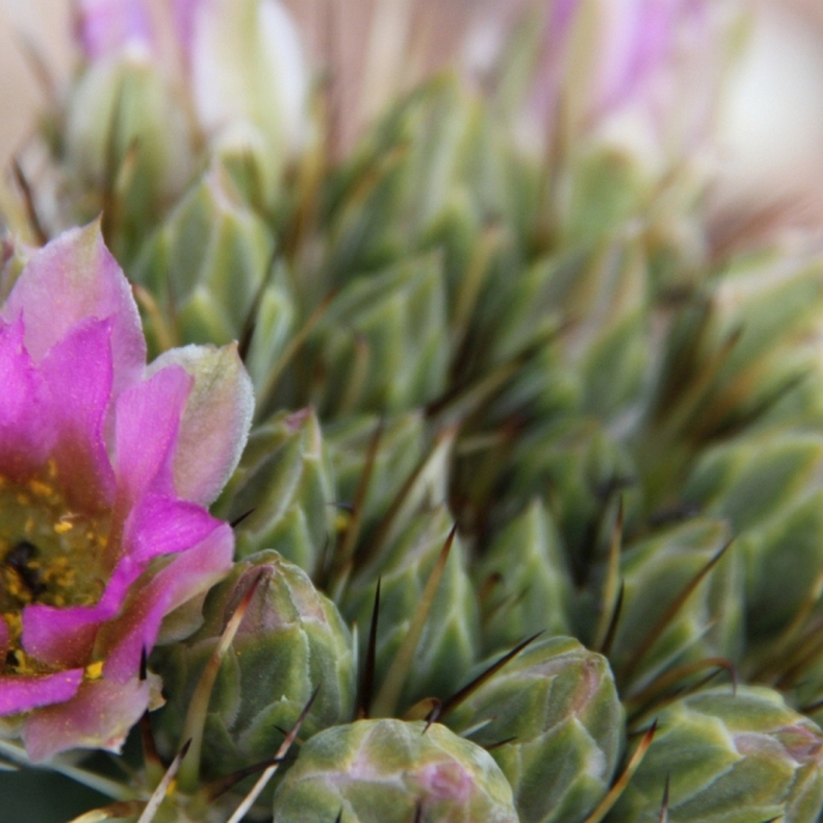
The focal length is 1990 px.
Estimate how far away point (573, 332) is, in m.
0.228
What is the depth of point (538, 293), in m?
0.232
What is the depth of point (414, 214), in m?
0.234
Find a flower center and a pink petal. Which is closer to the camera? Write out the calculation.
Flower center: at (11, 538), depth ≈ 18.5 cm
Pink petal: at (135, 560), depth ≈ 16.2 cm
Depths: 16.2 < 18.5
Closer: pink petal
